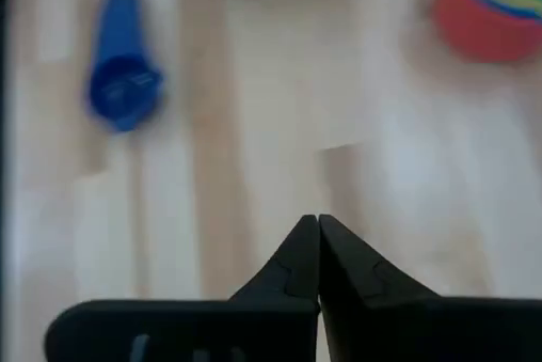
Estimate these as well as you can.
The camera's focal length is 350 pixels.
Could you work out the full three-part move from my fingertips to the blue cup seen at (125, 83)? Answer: That's 5.0 inches left, 1.0 inches up and 6.6 inches forward.
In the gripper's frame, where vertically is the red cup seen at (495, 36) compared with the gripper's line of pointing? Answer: 2.3 inches up in the tool frame.
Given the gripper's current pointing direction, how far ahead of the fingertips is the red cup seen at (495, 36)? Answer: 5.1 inches more.
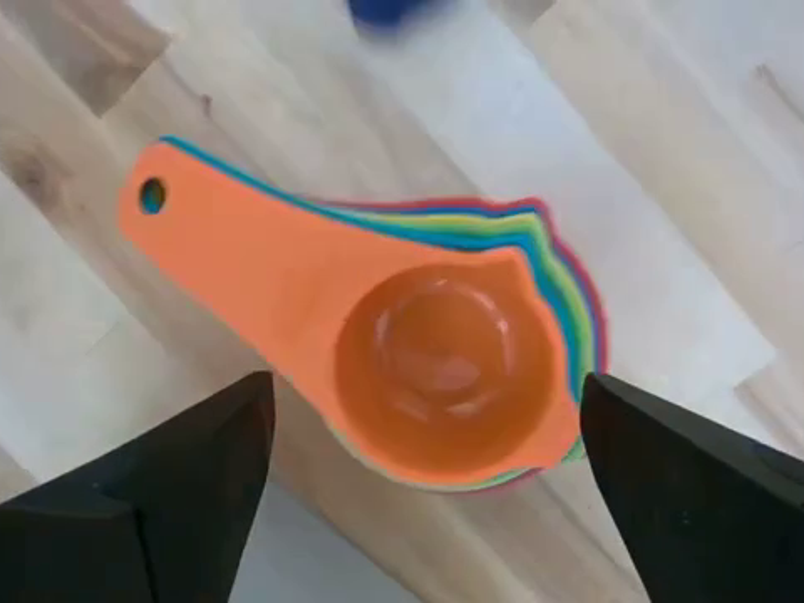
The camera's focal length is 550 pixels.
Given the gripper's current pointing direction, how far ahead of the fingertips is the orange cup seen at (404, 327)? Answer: 1.6 inches more.
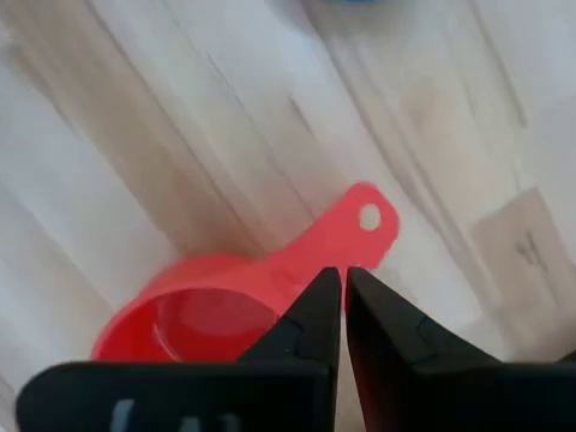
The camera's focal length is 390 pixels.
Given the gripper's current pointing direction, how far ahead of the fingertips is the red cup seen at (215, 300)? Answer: 2.9 inches more.
